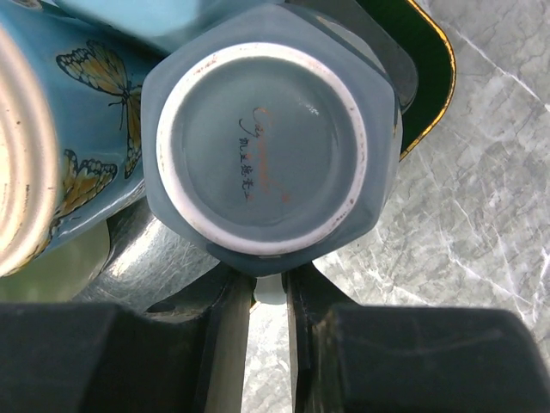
Looking through the camera, the point at (232, 373) is about nine centimetres away.
In this image, the depth of the point at (278, 224) is roughly eight centimetres.
The point at (155, 285) lies at roughly twenty-two centimetres from the camera.
The z-distance from the camera to the point at (310, 195) is eight centimetres.
